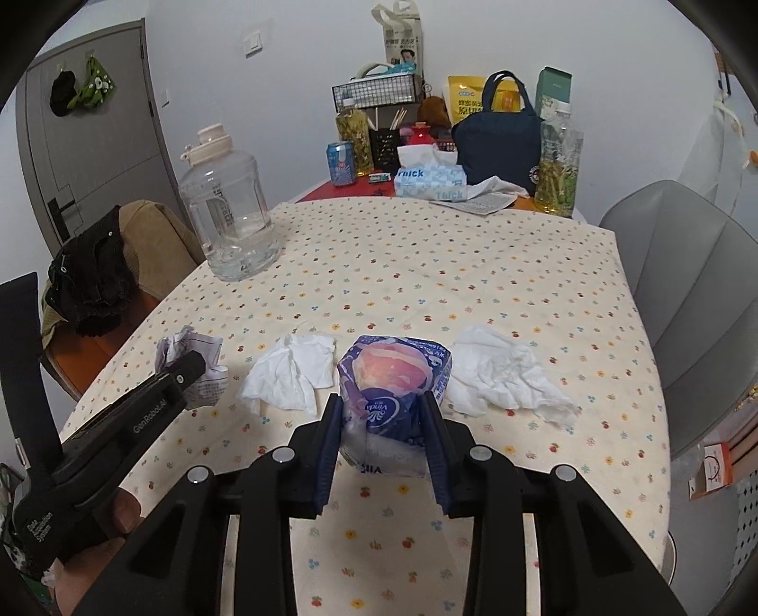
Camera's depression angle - 40°
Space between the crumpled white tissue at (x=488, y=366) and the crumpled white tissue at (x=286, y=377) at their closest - 9.4 cm
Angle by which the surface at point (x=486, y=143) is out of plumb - 8°
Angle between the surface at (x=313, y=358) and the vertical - 72°
